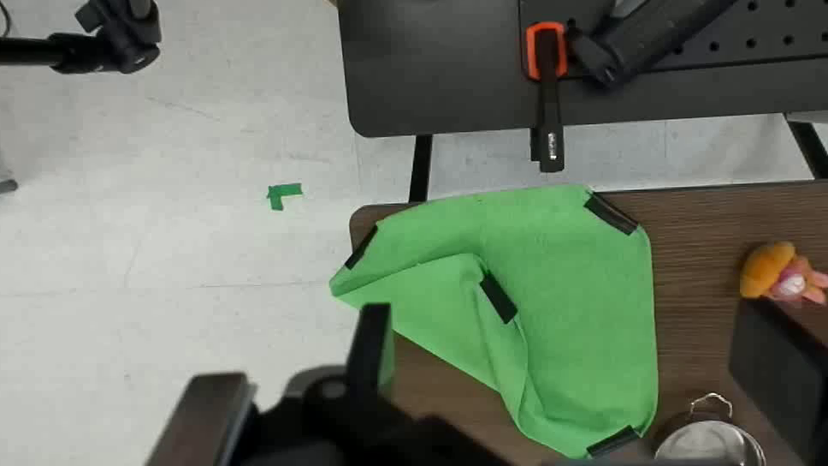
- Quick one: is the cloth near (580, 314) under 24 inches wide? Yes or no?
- yes
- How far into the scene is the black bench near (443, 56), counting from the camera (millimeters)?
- 488 millimeters, roughly.
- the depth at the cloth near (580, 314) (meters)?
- The depth is 0.569 meters.
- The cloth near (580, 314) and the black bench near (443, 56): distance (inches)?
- I get 10.0 inches.
